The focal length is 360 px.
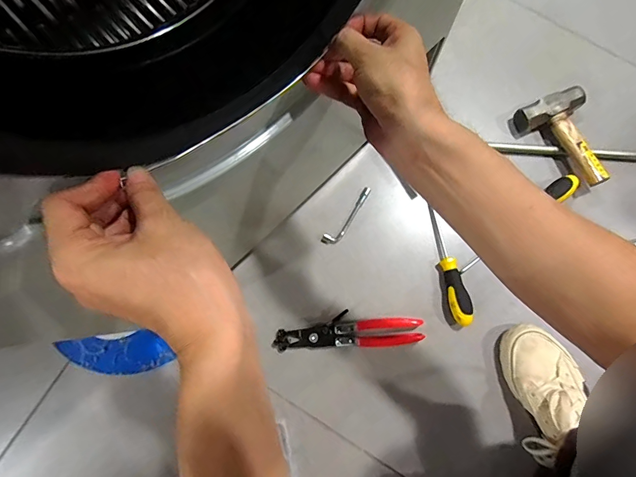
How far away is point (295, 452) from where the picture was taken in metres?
0.525

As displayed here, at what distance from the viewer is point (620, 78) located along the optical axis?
23.42 inches

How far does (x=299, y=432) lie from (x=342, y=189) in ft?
1.225

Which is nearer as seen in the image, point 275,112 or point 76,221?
point 76,221

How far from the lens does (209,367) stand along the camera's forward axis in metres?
0.190

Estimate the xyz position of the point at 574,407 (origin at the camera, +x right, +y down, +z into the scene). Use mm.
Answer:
(347, 227, 468)

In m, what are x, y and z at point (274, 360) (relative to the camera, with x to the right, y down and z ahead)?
(-0.063, 0.183, 0.552)

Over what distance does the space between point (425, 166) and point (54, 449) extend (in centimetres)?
65.7

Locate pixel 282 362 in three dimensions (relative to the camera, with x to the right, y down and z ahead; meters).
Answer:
(-0.052, 0.186, 0.551)

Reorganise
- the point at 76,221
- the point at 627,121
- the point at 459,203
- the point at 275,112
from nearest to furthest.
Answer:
1. the point at 76,221
2. the point at 459,203
3. the point at 275,112
4. the point at 627,121

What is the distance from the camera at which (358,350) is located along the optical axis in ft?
1.793

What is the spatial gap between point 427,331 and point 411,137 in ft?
1.240

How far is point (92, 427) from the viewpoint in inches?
22.48

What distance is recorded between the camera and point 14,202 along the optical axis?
20.8 cm

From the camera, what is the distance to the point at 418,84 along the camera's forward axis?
252 millimetres

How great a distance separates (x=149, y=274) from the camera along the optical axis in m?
0.190

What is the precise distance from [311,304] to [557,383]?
365 millimetres

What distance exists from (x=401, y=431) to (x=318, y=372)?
0.150 meters

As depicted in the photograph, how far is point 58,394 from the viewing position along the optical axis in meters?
0.574

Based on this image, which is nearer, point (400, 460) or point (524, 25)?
point (400, 460)

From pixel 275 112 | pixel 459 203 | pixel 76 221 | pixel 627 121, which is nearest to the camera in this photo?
pixel 76 221

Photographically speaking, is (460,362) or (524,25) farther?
(524,25)

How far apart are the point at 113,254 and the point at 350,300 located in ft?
1.358
